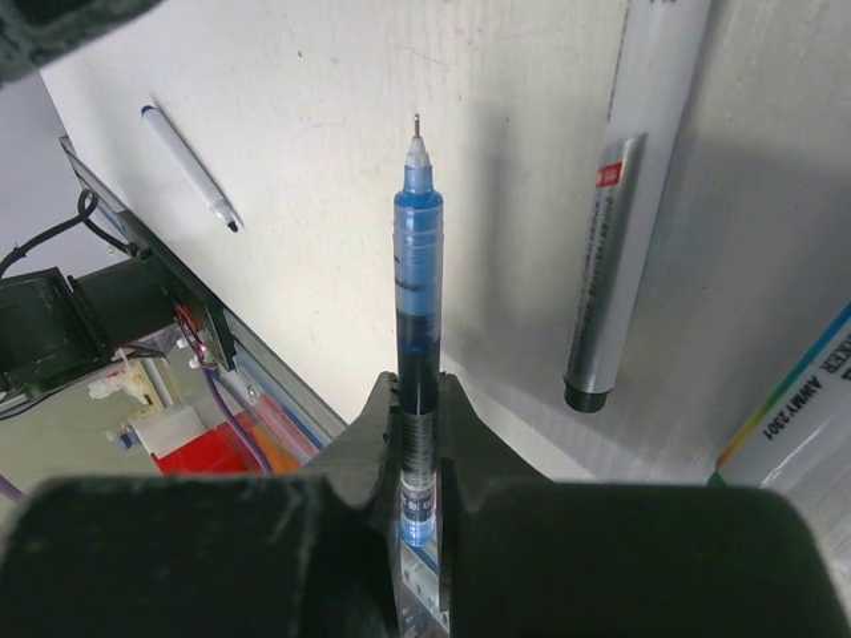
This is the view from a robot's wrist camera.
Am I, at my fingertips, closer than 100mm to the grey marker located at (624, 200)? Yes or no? yes
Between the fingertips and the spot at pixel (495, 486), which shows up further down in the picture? The spot at pixel (495, 486) is further down in the picture.
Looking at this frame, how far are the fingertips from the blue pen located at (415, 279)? I estimate 5.4cm.
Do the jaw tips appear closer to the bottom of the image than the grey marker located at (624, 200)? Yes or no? Yes.
